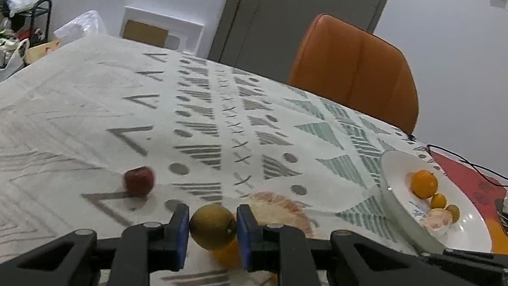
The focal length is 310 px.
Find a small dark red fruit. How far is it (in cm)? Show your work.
Location: (139, 180)
Edge pixels: (123, 181), (154, 181)
Size in pixels = 154 - 123 = 31 px
True size ~ 2.4 cm
Depth = focal length * true size / size in pixels = 310 * 2.4 / 31 = 24.0 cm
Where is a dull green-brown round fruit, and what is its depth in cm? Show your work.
Location: (212, 224)
Edge pixels: (207, 204), (218, 248)
Size in pixels = sqrt((218 - 207)**2 + (248 - 204)**2) = 45 px
True size ~ 2.0 cm
Depth = focal length * true size / size in pixels = 310 * 2.0 / 45 = 13.8 cm
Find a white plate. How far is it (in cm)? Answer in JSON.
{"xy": [470, 233], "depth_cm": 30.7}
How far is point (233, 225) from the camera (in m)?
0.135
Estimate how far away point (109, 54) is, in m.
0.460
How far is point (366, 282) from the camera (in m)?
0.063
